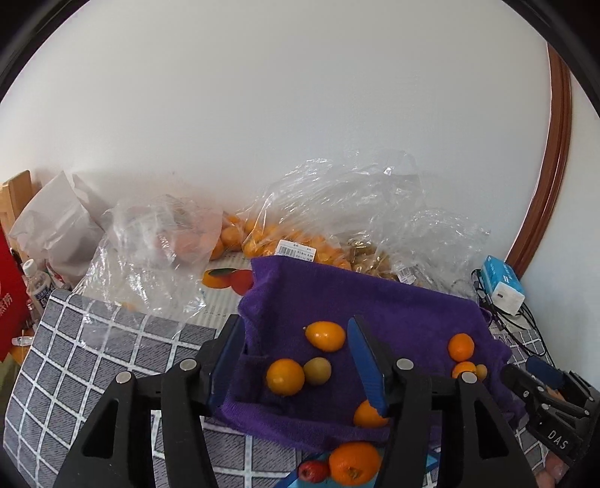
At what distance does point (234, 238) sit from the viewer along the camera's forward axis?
349 millimetres

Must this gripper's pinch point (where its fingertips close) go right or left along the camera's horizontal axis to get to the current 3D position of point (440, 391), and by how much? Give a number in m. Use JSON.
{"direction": "right", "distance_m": 0.050}

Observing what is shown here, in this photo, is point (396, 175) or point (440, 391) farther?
point (396, 175)

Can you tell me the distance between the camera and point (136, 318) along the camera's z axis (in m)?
0.20

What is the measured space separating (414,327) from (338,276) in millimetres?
130

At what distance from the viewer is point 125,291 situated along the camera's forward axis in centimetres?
21.7

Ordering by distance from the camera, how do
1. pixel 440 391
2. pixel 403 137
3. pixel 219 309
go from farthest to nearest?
pixel 403 137
pixel 219 309
pixel 440 391

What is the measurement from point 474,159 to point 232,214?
1.614ft

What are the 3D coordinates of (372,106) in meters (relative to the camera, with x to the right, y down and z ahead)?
(0.125, -0.253, 0.302)

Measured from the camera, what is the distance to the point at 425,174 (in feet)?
1.19

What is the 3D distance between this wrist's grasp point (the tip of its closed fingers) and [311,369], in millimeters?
90

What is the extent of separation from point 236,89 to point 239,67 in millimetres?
41

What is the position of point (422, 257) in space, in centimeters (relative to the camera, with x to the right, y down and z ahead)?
(21.1, -0.5, 34.7)

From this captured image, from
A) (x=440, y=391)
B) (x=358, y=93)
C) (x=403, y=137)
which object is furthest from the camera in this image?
(x=403, y=137)

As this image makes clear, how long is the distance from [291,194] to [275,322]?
0.20m

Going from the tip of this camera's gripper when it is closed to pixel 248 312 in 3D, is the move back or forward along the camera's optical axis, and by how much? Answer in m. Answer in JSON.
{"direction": "forward", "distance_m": 0.088}

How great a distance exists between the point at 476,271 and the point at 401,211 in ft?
0.95

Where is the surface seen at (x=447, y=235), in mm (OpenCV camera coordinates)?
(270, -44, 346)

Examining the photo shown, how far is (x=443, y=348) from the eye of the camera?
24.8cm

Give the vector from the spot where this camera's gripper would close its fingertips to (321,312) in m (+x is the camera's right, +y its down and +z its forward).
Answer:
(0.030, 0.029, 0.146)

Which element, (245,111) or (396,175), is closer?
(245,111)

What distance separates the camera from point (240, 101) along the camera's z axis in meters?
0.30

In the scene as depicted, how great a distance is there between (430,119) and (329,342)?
0.40m

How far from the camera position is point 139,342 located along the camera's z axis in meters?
0.19

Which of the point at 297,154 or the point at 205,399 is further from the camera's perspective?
the point at 297,154

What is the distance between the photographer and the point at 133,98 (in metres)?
0.27

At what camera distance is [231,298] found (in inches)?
11.02
